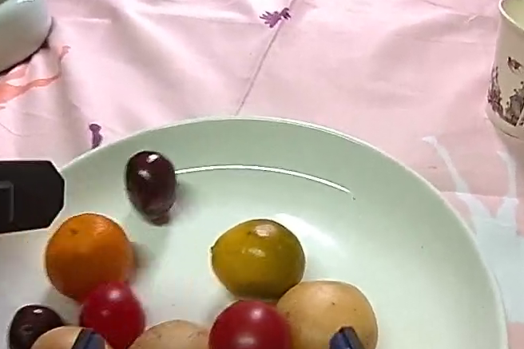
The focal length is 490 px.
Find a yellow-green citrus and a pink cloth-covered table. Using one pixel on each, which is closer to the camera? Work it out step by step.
Yellow-green citrus: at (256, 256), depth ≈ 21.1 cm
Pink cloth-covered table: at (306, 45), depth ≈ 39.8 cm
Compare the depths: 21.1 < 39.8
Answer: yellow-green citrus
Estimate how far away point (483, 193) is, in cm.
26.4
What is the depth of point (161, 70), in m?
0.402
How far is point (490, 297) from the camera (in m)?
0.189
